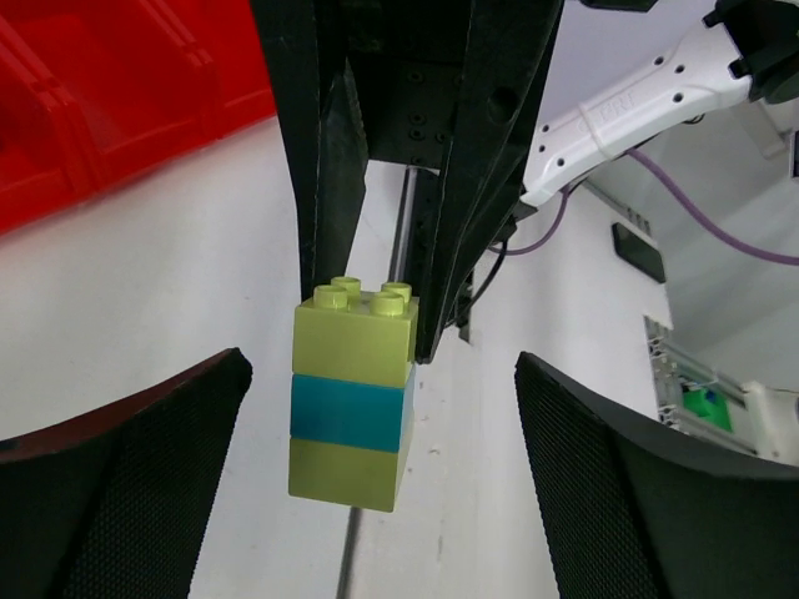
Question: how far the yellow-green lego at 353,333 from gripper fingers
Answer: 1.0 inches away.

Question: Is the red tray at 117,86 to your left, gripper-wise? (yes/no)
Answer: yes

Question: how far forward along the gripper's axis is the red tray relative to the finger tips
Answer: I'd say 13.3 inches.

